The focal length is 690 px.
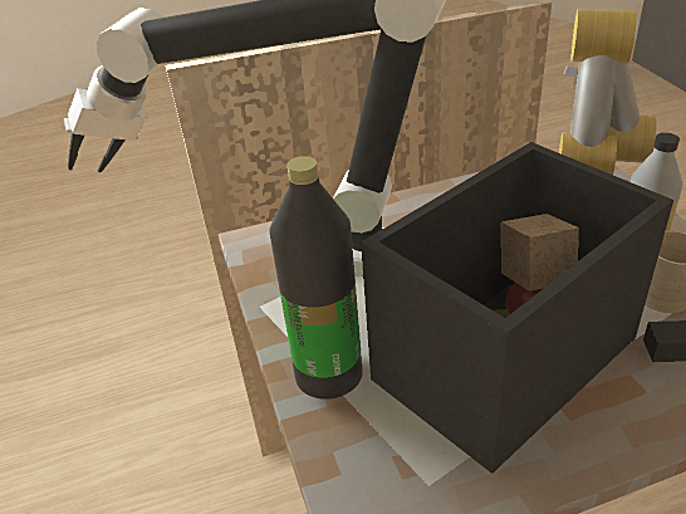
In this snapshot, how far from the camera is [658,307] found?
930 millimetres

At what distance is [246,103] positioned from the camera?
126.2cm

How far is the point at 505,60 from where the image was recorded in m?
1.376

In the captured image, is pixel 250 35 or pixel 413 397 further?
pixel 250 35

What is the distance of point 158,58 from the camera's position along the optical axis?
3.049ft

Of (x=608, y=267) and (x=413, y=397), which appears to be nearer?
(x=608, y=267)

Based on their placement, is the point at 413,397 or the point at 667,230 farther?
the point at 667,230

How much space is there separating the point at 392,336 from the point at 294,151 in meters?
0.653

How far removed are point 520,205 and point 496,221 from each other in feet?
0.165

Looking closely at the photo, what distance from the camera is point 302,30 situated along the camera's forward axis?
84.7 centimetres

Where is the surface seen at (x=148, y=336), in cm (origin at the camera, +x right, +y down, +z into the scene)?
(-62.3, 25.6, 225.5)

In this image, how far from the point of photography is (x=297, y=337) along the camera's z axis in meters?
0.806

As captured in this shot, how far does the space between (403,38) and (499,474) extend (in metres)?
0.509

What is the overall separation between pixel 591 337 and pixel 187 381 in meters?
1.533

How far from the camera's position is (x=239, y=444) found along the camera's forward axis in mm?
1885

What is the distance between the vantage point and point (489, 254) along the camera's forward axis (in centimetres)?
91.6

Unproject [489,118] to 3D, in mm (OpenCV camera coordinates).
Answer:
(309, -291, 1444)
